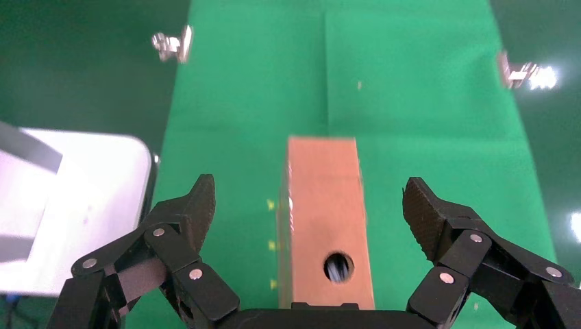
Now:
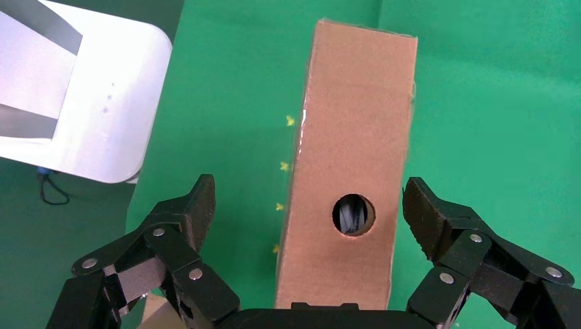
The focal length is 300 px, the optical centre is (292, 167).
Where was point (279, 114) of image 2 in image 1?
[260, 200]
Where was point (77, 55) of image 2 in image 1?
[56, 173]
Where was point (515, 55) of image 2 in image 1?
[436, 127]
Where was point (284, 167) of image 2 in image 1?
[272, 246]
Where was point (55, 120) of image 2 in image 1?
[31, 240]
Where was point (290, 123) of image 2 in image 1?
[270, 206]
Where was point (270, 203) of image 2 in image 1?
[265, 280]
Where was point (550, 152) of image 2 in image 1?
[484, 196]
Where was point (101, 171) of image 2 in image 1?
hidden
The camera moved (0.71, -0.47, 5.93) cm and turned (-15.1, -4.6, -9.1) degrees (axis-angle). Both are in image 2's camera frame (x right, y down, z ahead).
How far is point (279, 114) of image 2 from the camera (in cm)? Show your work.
Same point in image 1: (260, 200)
Lens distortion: small
With the camera's turn undone = (260, 200) rotated by (15.1, 4.6, 9.1) degrees = (286, 117)
Parallax in x = 286 - 279 = 7 px, too small to triangulate
Estimated depth ~ 37.9 cm
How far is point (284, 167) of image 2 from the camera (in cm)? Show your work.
Same point in image 1: (272, 246)
Lens distortion: small
With the camera's turn undone = (272, 246) rotated by (15.1, 4.6, 9.1) degrees = (291, 163)
Parallax in x = 291 - 284 = 7 px, too small to triangulate
Estimated depth ~ 37.5 cm
